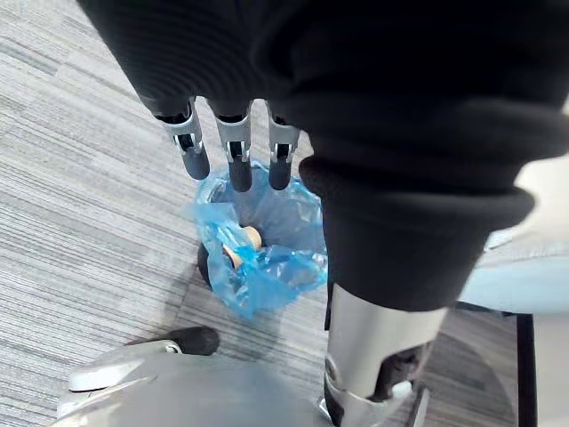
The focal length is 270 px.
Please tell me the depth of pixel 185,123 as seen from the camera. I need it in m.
0.125 m
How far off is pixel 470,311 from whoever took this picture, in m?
0.831 m
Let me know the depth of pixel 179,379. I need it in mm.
209 mm
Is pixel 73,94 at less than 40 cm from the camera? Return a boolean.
false
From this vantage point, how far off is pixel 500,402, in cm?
77.3 cm
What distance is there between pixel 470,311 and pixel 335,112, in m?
0.994 m
